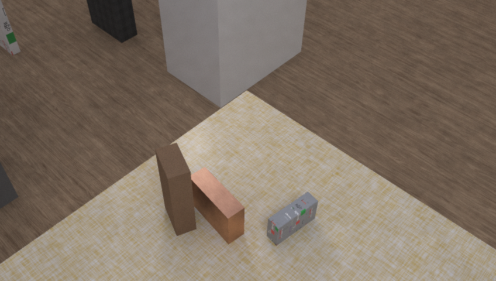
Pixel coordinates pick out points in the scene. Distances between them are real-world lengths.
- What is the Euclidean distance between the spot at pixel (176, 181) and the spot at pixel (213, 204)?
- 0.09 m
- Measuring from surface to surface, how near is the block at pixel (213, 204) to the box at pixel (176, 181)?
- 0.01 m
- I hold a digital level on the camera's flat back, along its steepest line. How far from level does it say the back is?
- 43 degrees
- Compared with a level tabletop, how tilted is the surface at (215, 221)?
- 90 degrees
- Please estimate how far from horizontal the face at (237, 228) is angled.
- 90 degrees
